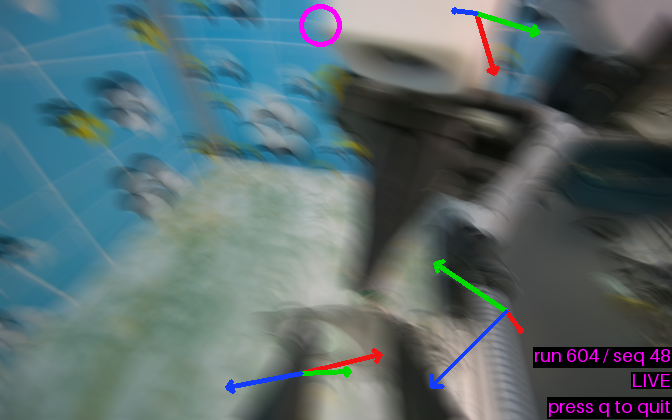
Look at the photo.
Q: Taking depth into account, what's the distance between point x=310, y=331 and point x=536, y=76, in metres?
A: 0.684
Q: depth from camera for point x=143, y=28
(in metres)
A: 0.557
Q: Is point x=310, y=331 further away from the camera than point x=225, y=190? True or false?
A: False
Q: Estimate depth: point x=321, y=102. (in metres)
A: 0.673
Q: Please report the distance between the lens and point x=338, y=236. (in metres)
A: 0.575
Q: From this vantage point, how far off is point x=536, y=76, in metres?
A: 0.526
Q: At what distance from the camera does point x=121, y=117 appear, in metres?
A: 0.542
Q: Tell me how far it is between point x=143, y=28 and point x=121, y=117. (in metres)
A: 0.207
